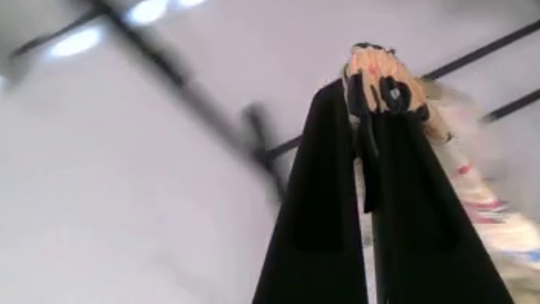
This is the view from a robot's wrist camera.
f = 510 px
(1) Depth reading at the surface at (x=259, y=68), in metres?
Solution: 1.22
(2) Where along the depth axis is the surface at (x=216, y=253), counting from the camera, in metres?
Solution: 1.09
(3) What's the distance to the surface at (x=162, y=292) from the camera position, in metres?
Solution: 1.10
